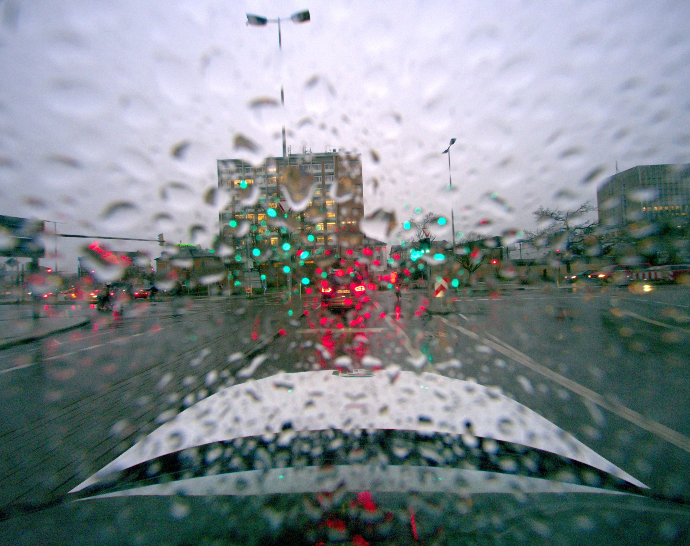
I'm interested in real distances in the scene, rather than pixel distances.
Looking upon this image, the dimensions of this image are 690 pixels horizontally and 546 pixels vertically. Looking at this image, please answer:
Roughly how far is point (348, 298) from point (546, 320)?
6408mm

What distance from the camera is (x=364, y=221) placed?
76571mm

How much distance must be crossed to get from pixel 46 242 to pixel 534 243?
59.5 m

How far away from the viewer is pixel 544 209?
4255 cm

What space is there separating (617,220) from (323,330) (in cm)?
2577

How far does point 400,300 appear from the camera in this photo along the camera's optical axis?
10.5 m

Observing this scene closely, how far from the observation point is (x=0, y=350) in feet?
23.7

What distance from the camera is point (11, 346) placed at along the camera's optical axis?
7.55m

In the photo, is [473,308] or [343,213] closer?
[473,308]

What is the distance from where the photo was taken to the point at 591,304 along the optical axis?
33.2ft

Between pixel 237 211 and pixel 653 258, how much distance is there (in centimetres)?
7182

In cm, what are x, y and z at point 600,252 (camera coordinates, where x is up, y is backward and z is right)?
(228, -3212, 3115)

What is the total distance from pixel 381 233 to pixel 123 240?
67.8 feet

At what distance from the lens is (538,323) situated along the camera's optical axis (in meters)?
7.51

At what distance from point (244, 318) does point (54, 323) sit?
14630 millimetres

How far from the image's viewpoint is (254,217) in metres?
10.3

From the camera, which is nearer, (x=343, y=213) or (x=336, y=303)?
(x=336, y=303)

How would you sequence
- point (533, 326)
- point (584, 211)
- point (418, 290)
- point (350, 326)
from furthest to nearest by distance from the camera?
1. point (584, 211)
2. point (418, 290)
3. point (350, 326)
4. point (533, 326)

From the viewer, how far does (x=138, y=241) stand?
21355 mm

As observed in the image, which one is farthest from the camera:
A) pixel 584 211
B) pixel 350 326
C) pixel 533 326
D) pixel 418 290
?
pixel 584 211

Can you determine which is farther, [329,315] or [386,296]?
[386,296]

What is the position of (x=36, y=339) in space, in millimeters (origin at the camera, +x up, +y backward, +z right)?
(-2201, -8443, -10259)

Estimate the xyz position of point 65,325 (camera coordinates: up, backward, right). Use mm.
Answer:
(-2263, -10879, -11992)
